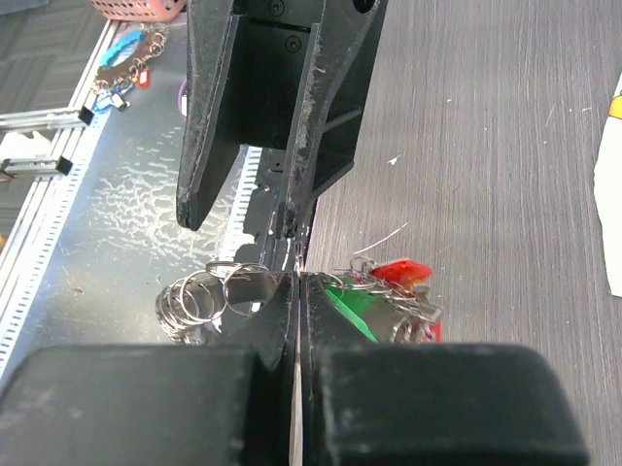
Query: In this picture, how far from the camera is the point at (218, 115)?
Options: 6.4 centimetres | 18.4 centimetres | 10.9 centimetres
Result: 10.9 centimetres
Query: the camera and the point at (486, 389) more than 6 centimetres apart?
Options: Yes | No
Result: No
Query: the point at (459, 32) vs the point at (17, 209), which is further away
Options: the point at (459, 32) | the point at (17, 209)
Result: the point at (17, 209)
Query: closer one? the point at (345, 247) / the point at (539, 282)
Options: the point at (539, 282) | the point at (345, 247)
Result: the point at (539, 282)
